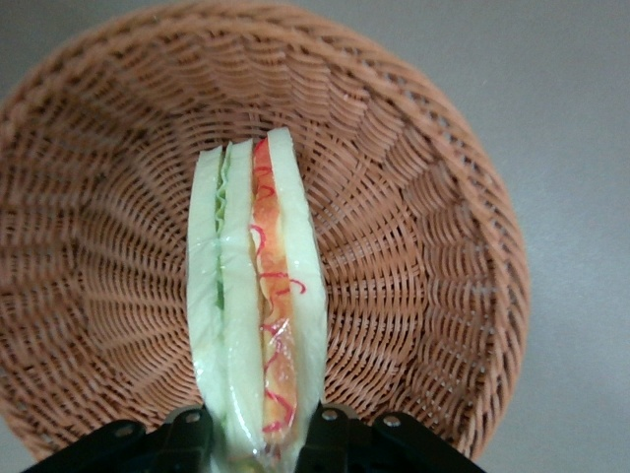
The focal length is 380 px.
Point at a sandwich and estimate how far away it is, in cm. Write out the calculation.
Location: (257, 297)
Endpoints: (187, 300), (326, 300)
Size in the image = 326 - 187 = 139 px
Physical size: about 5.0 cm
Distance from the camera = focal length * physical size / size in the image = 380 * 5.0 / 139 = 13.7 cm
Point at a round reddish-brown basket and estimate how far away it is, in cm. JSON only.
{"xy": [413, 247], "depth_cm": 21.6}
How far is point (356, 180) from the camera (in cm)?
20.9
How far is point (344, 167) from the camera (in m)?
0.209
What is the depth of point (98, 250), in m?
0.233
